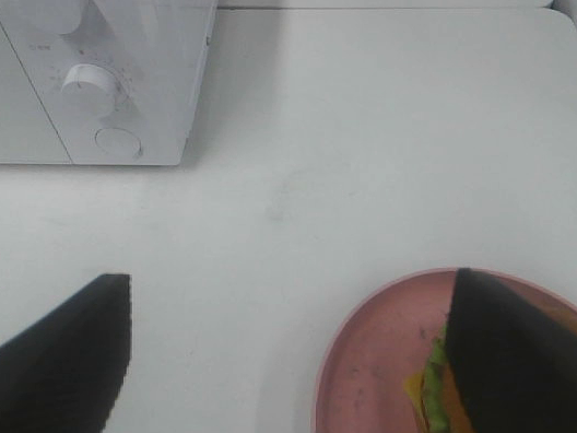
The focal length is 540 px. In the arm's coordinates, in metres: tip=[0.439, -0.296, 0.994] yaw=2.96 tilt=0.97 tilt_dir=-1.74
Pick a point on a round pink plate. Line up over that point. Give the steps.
Round pink plate: at (372, 366)
Going straight down, the gripper lands: below the image
Offset right in the image: about 0.056 m
Offset up in the image: about 0.056 m
Image right, in the arm's axes = (cos(yaw), sin(yaw)) = (cos(2.96), sin(2.96)) = (-0.984, 0.181)
Image up, in the arm's axes = (-sin(yaw), cos(yaw)) = (-0.181, -0.984)
Move = offset right * image right + offset up * image up = 0.056 * (-0.984, 0.181) + 0.056 * (-0.181, -0.984) = (-0.065, -0.045) m
Goal = tip + move = (0.439, -0.296) + (-0.065, -0.045) = (0.374, -0.341) m
Distance to move = sqrt((-0.065)^2 + (-0.045)^2) = 0.079 m
Lined up before the move (within 0.02 m)? 0.079 >= 0.02, so no
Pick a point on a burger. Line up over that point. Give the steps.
Burger: at (434, 401)
Going straight down, the gripper lands: below the image
Offset right in the image: about 0.078 m
Offset up in the image: about 0.022 m
Image right, in the arm's axes = (cos(yaw), sin(yaw)) = (cos(2.96), sin(2.96)) = (-0.984, 0.181)
Image up, in the arm's axes = (-sin(yaw), cos(yaw)) = (-0.181, -0.984)
Move = offset right * image right + offset up * image up = 0.078 * (-0.984, 0.181) + 0.022 * (-0.181, -0.984) = (-0.081, -0.008) m
Goal = tip + move = (0.439, -0.296) + (-0.081, -0.008) = (0.358, -0.304) m
Distance to move = sqrt((-0.081)^2 + (-0.008)^2) = 0.081 m
Lined up before the move (within 0.02 m)? 0.081 >= 0.02, so no
